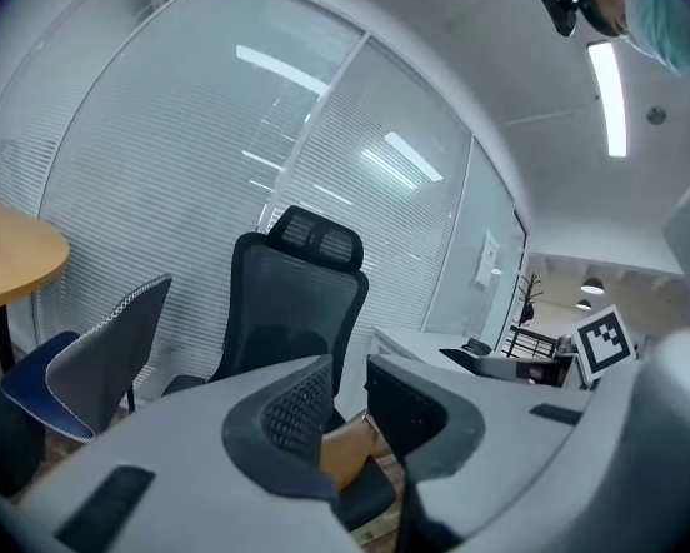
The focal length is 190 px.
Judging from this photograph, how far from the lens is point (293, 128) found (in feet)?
2.135

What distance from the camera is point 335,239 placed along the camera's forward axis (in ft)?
2.359

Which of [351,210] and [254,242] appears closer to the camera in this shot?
[254,242]

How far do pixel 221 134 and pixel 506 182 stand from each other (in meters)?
2.545

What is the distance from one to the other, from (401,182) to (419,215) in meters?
0.227

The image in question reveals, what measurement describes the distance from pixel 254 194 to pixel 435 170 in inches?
42.48

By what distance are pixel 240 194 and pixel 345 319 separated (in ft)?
2.100

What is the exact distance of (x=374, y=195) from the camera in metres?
0.873

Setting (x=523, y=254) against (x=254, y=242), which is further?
(x=523, y=254)

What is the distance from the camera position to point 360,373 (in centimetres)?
102.0

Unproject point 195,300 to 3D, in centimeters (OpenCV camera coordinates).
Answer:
(-58.6, 10.3, 63.5)

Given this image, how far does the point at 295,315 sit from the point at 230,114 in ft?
2.735

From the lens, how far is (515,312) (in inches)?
87.74

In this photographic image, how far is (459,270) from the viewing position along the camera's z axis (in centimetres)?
130.8

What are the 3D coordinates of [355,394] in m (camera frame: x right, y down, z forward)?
(0.059, 0.701, 1.025)

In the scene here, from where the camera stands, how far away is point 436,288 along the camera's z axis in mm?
1204

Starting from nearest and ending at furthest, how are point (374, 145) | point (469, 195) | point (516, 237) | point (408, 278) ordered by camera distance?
point (374, 145)
point (408, 278)
point (469, 195)
point (516, 237)

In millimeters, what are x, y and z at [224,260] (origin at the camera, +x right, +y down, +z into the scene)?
(-468, -55, 663)

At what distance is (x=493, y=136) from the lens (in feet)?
4.398

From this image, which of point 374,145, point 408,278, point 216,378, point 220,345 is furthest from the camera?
point 408,278

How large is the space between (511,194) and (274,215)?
2531 mm

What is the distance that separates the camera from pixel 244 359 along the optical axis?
54.9cm

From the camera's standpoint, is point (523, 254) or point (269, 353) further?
point (523, 254)
